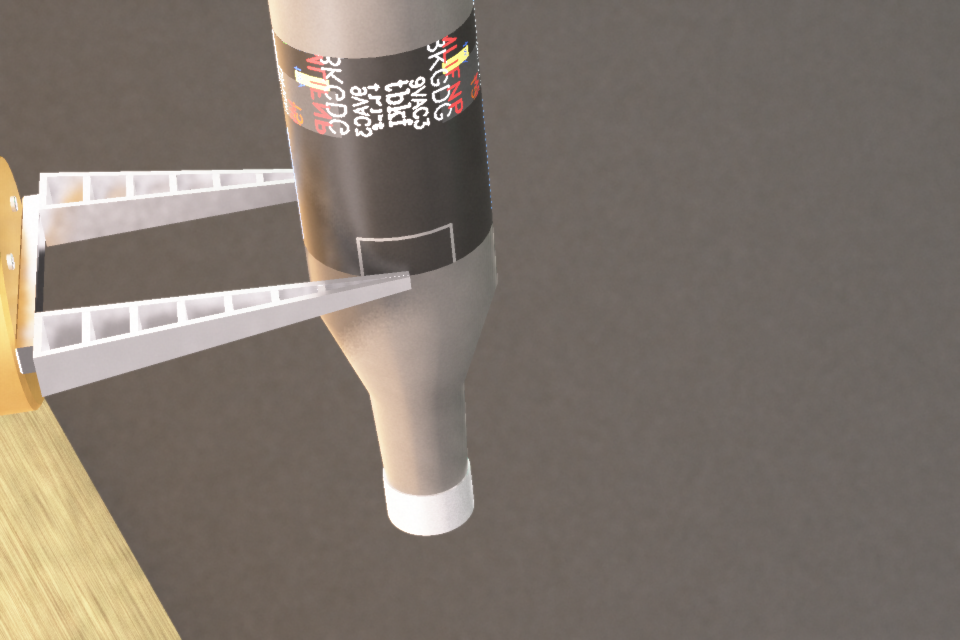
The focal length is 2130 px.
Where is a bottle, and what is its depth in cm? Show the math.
Position in the image: (394, 213)
Opposite edges: (308, 271), (495, 254)
Span in the image = √((495 − 308)² + (271 − 254)²) = 188 px
Physical span ≈ 5.9 cm
Depth = focal length × physical span ÷ span in the image = 2130 × 5.9 ÷ 188 = 66.8 cm
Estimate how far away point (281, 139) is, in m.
1.81
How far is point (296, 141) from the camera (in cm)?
63.6
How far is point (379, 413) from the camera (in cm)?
70.2
